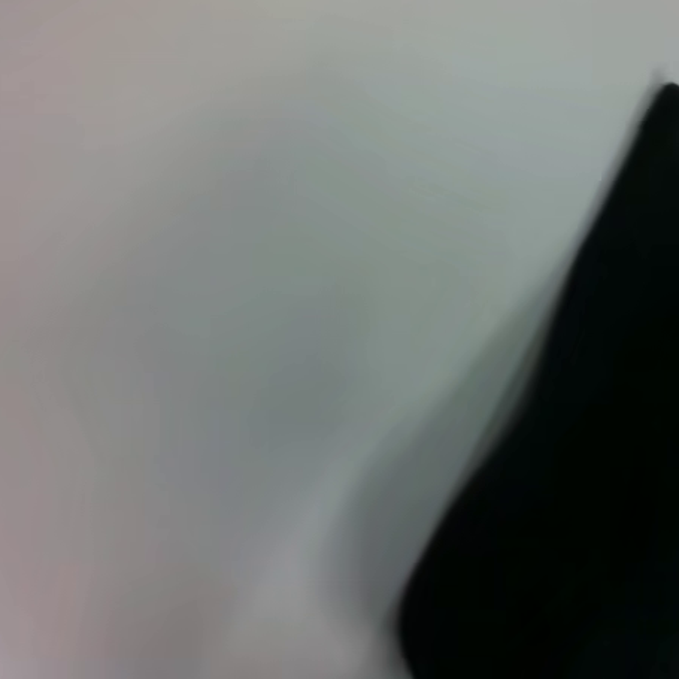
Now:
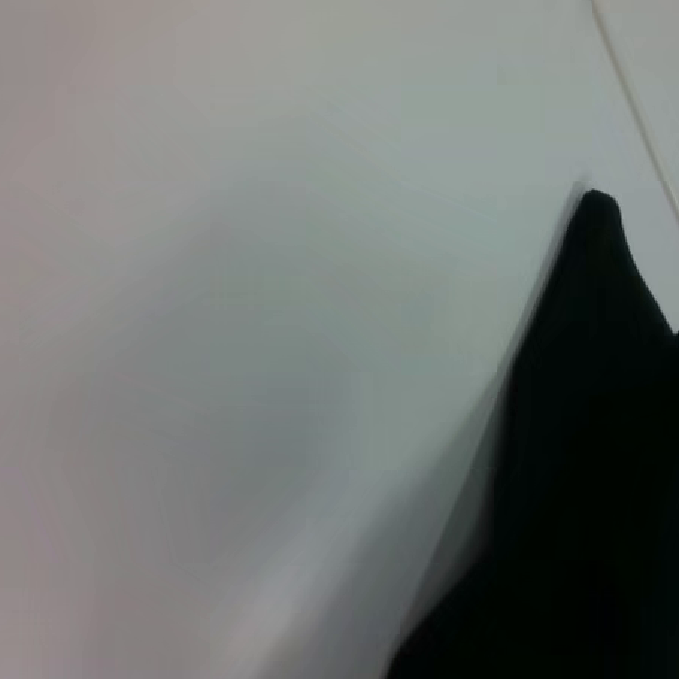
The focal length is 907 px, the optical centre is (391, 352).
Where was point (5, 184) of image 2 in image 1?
out of view
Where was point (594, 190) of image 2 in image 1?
[673, 83]
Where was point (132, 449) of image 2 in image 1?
[234, 270]
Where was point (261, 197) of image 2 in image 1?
[366, 41]
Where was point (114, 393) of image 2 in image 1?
[221, 213]
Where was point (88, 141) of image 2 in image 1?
out of view
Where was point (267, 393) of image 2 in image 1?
[356, 238]
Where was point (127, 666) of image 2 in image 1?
[217, 472]
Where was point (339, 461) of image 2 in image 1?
[414, 316]
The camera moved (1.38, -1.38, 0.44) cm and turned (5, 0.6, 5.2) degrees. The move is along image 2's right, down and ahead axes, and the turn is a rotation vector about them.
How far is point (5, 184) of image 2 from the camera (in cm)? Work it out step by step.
In image 1: out of view, so can't triangulate
Estimated depth ~ 13.6 cm
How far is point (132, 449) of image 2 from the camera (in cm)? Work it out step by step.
In image 1: (234, 270)
Lens distortion: small
Without the rotation = (234, 270) rotated by (-5, -0.6, -5.2) degrees = (222, 364)
Shift in x = 222 - 132 = 90 px
Pixels from centre = 222 - 391 = -169 px
Depth = (focal length * move right - pixels from centre * move ahead) / shift = (907 * 1.38 - (-169) * 0.44) / 90 = (1251.66 - (-74.36)) / 90 = 1326.02 / 90 = 14.7 cm
